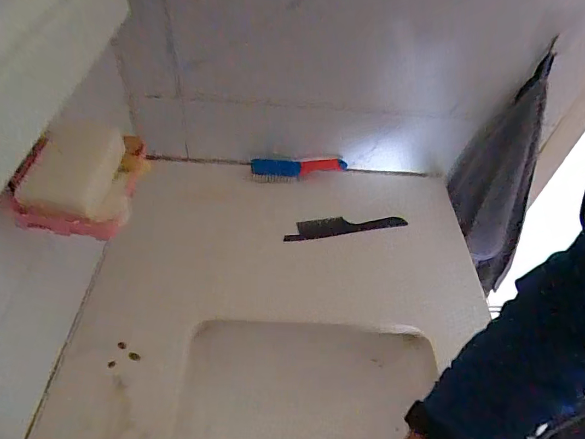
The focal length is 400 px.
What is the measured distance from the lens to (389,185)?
69.7 centimetres

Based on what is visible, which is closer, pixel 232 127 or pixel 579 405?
pixel 579 405

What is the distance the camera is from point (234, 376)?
21.73 inches

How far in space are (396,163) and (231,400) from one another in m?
0.464

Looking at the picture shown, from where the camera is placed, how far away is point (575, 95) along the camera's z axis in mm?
583

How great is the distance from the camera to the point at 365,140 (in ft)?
2.167

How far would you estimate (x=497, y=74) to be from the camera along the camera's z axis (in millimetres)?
583

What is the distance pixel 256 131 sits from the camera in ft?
2.129

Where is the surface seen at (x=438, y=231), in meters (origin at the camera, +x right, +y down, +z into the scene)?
(0.232, 0.018, 0.627)

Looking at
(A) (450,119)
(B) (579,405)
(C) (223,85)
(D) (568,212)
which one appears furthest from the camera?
(D) (568,212)

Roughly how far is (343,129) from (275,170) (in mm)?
129

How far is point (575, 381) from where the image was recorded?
30.6 centimetres

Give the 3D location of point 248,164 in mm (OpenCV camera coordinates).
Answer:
(-74, -93, 679)

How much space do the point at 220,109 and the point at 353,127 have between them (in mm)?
207

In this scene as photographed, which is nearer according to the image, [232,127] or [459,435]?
[459,435]

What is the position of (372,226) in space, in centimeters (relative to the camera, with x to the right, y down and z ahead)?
(12.6, 1.0, 62.3)

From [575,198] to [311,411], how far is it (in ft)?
2.032

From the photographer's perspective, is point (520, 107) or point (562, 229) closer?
point (520, 107)

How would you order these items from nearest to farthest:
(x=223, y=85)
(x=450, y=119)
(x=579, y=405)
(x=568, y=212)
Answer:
1. (x=579, y=405)
2. (x=223, y=85)
3. (x=450, y=119)
4. (x=568, y=212)

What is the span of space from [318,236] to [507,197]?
0.311 meters

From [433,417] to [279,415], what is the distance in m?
0.267

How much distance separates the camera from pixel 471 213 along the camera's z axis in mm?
656

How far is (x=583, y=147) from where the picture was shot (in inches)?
26.41
